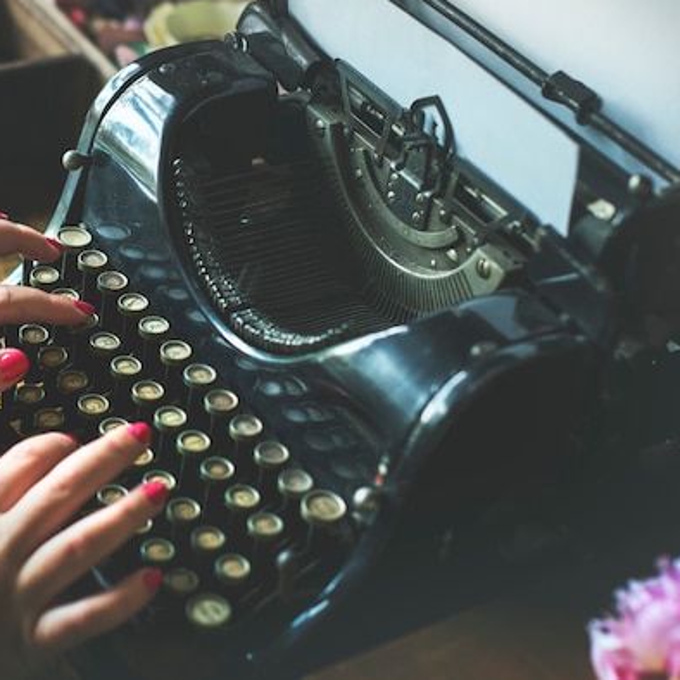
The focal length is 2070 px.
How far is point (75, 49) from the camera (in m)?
1.370
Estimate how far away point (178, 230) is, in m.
1.057
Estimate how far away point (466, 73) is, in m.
0.987
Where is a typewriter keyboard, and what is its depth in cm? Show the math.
Location: (190, 451)
Endpoints: (25, 268), (301, 589)
Span in pixels = sqrt((301 - 25)^2 + (589 - 268)^2) = 423 px
Real span: about 20.2 cm
Distance = focal length * real span / span in pixels = 2070 * 20.2 / 423 = 98.9 cm
